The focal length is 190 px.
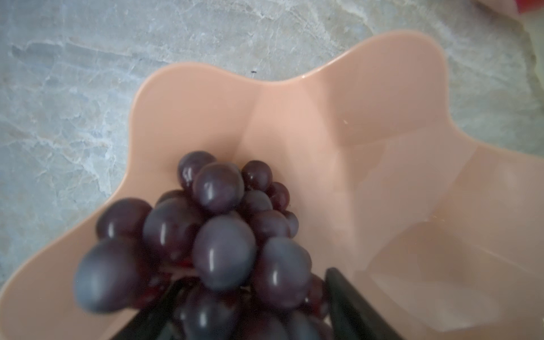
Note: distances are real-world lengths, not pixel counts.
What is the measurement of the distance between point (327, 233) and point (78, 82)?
207mm

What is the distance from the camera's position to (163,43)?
14.0cm

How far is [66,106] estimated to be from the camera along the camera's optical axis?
0.453 ft

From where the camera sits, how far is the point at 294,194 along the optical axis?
132 millimetres

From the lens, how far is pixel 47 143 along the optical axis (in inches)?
5.42

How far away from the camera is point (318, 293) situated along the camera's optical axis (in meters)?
0.079

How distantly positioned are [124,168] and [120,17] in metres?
0.102

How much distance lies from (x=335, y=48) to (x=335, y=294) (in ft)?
0.491

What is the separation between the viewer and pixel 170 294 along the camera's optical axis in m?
0.069

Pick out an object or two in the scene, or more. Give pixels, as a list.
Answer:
- pink bowl (368,117)

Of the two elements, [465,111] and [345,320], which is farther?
[465,111]

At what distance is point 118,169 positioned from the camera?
0.456ft

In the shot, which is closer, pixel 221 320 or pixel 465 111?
pixel 221 320

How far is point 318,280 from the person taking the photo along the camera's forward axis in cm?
8.3

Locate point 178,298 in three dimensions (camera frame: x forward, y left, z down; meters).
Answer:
(0.072, 0.031, 0.045)

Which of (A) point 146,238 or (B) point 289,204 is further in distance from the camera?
(B) point 289,204

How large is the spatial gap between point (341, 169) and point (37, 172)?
21.8 cm

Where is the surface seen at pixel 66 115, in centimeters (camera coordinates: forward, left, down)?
(13.8, 14.1, -3.7)
